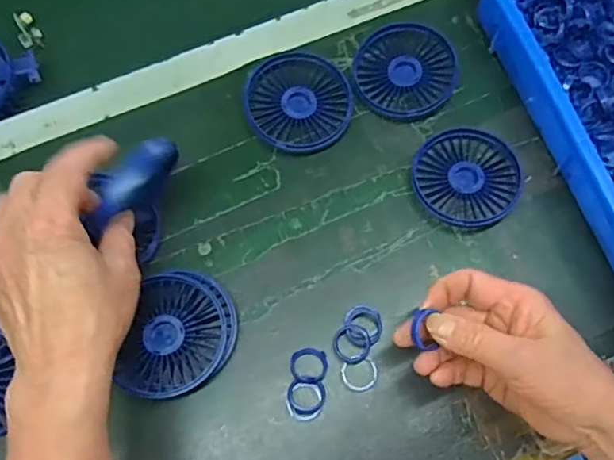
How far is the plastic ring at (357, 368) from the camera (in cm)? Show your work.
Opposite edges: (339, 375), (378, 375)
True span ≈ 2.9 cm
Span in pixels = 378 - 339 = 39 px
Focal length ≈ 550 px
Distance = focal length × true span / span in pixels = 550 × 2.9 / 39 = 40.9 cm
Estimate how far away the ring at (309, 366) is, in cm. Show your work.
Opposite edges: (289, 366), (328, 366)
True span ≈ 2.9 cm
Span in pixels = 328 - 289 = 39 px
Distance = focal length × true span / span in pixels = 550 × 2.9 / 39 = 40.9 cm
